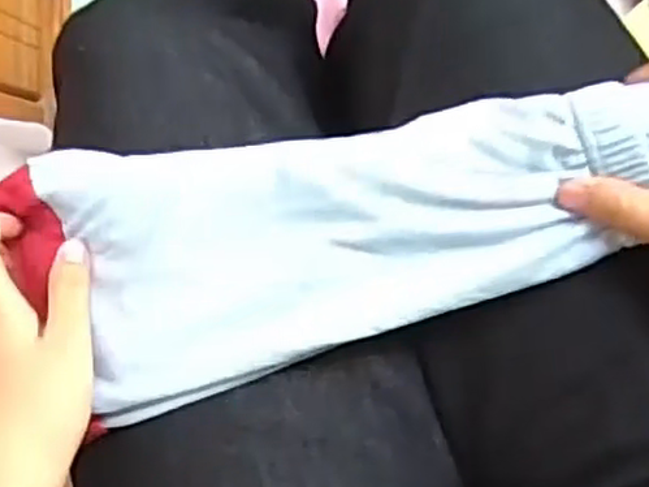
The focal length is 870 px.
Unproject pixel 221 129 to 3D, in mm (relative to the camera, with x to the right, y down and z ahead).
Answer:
(-54, -59, 452)

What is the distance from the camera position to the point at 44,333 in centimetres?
40.4

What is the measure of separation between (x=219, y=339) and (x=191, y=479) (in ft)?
0.210

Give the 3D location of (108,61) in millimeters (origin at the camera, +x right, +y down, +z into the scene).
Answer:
(-120, -101, 482)

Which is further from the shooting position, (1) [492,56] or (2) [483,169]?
(1) [492,56]

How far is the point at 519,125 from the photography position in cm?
39.1

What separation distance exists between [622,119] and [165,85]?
231mm

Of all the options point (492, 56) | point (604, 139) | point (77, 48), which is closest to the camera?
point (604, 139)

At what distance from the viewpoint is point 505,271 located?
0.389 metres

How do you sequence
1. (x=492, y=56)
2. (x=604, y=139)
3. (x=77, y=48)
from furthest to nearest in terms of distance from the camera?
(x=77, y=48), (x=492, y=56), (x=604, y=139)

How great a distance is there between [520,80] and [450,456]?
0.622 feet

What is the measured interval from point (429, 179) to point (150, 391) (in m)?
0.161

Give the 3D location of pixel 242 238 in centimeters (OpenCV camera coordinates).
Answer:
(-3.8, -0.2, 39.7)

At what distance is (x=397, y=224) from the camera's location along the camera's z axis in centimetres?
39.1

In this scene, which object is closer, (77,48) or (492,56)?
(492,56)

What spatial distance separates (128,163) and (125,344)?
8.7cm

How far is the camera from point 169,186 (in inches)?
16.16

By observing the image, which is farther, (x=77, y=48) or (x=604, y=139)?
(x=77, y=48)

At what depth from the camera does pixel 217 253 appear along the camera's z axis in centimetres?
39.9

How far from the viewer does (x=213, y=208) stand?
0.402 m

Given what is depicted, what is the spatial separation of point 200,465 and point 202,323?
0.209 ft

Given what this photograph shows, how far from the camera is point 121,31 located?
482 mm

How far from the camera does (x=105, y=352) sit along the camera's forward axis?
40.8 centimetres
